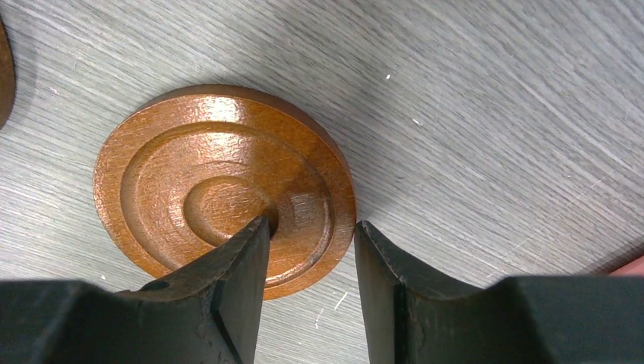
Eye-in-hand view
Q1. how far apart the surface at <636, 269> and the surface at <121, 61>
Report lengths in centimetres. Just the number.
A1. 25.3

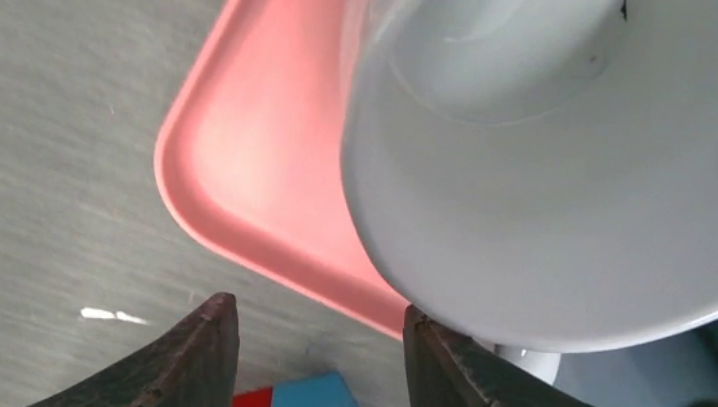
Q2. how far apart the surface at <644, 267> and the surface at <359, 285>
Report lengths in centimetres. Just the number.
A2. 11.4

